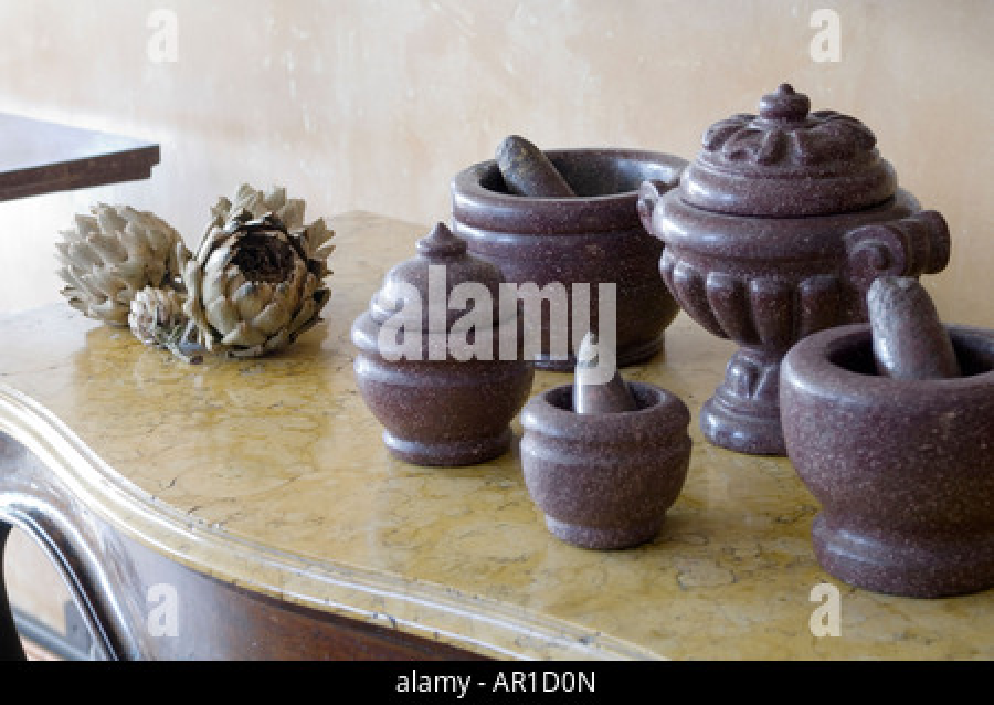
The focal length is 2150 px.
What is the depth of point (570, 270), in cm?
158.6
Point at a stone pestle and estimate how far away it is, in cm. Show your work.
Pixel: (908, 332)
Endpoints: (880, 277), (933, 379)
Apparent size = √((933 - 880)² + (379 - 277)²) = 115 px
Physical size ≈ 6.7 cm
Depth = focal length · physical size / apparent size = 2150 · 6.7 / 115 = 125.3 cm
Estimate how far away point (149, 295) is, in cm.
170.9
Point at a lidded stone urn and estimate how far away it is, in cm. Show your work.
Pixel: (785, 244)
Endpoints: (710, 438), (833, 111)
Apparent size = √((833 - 710)² + (438 - 111)²) = 349 px
Physical size ≈ 22.8 cm
Depth = focal length · physical size / apparent size = 2150 · 22.8 / 349 = 140.5 cm
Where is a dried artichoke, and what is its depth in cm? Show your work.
Pixel: (257, 275)
Endpoints: (228, 352), (283, 191)
Apparent size = √((283 - 228)² + (352 - 191)²) = 170 px
Physical size ≈ 13.3 cm
Depth = focal length · physical size / apparent size = 2150 · 13.3 / 170 = 168.2 cm
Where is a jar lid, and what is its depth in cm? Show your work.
Pixel: (787, 162)
Endpoints: (685, 171), (886, 162)
Apparent size = √((886 - 685)² + (171 - 162)²) = 201 px
Physical size ≈ 13.1 cm
Depth = focal length · physical size / apparent size = 2150 · 13.1 / 201 = 140.1 cm
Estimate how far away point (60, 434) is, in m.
1.551
